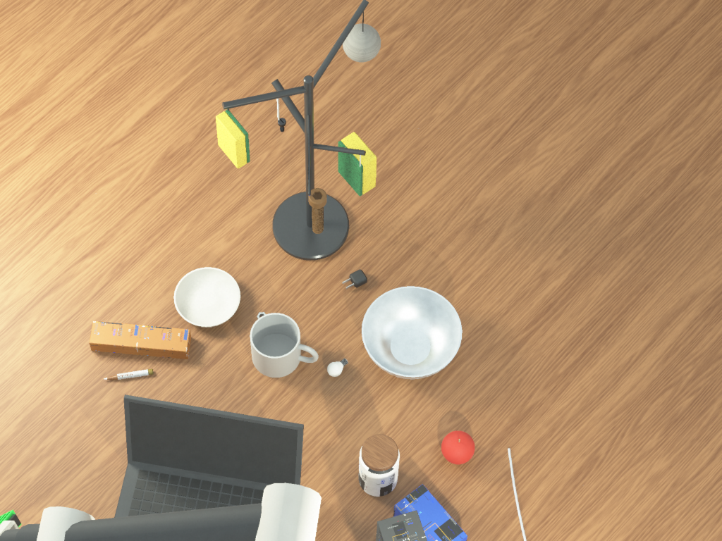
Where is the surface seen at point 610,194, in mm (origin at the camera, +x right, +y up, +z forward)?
(482, 148, 3538)

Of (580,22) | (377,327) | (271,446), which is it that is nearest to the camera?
(271,446)

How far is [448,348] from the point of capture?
3352 mm

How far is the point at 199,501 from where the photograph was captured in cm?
322.4

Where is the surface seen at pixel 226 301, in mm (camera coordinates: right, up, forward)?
(-250, -57, 3414)

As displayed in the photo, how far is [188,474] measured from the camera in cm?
324.8

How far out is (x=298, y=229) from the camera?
3.48m

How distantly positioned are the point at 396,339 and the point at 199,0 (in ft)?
2.81

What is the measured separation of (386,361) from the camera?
335.2 cm

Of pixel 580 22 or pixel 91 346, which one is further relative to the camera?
pixel 580 22

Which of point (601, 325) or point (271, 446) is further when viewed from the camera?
point (601, 325)

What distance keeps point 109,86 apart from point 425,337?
82.5 centimetres

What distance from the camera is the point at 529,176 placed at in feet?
11.66

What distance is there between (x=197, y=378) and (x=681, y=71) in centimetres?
116.2

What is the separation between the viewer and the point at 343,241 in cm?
346.7

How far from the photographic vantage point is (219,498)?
3.23m

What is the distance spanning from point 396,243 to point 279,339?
0.982 feet
